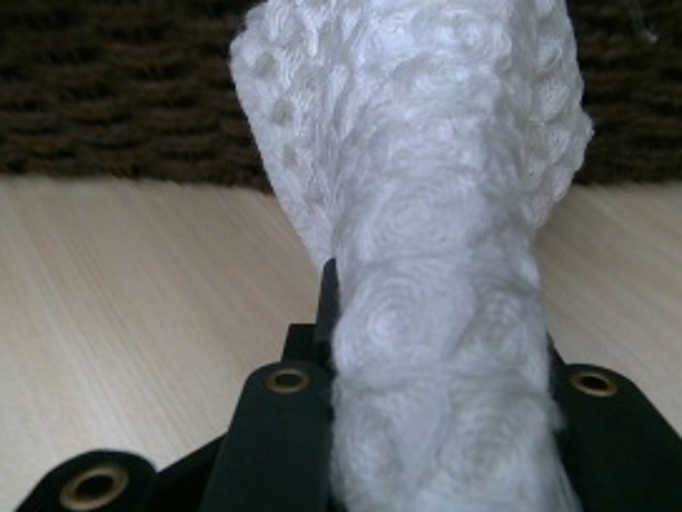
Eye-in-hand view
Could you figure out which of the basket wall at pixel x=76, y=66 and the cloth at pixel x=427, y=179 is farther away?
basket wall

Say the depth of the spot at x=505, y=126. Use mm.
80

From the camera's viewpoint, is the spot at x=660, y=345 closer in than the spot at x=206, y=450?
No

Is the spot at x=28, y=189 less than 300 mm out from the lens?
Yes

